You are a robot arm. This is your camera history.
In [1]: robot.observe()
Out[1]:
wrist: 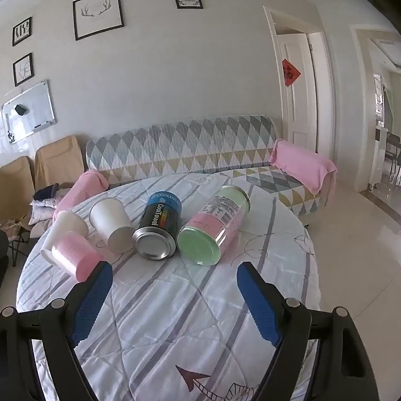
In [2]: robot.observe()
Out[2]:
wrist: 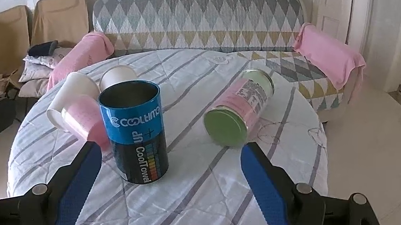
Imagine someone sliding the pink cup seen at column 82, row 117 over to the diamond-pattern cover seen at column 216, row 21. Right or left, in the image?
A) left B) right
B
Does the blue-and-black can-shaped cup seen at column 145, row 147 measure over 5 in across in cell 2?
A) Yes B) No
B
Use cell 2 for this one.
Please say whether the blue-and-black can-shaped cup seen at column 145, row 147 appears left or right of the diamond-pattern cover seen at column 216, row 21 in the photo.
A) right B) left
B
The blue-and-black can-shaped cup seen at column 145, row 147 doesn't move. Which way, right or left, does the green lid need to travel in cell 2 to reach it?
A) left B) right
A
